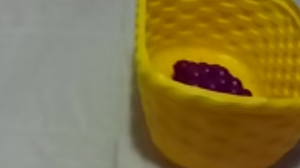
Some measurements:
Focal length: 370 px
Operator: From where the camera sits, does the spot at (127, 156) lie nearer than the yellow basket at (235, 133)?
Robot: Nope
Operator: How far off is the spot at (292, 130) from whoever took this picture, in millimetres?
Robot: 276 millimetres
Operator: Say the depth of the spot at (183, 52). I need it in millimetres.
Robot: 459 millimetres
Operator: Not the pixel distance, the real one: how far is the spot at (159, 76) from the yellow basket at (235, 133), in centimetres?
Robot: 7.2 centimetres
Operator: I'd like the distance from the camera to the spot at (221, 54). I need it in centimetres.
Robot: 46.4 centimetres
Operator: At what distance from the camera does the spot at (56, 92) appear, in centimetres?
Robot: 38.7 centimetres
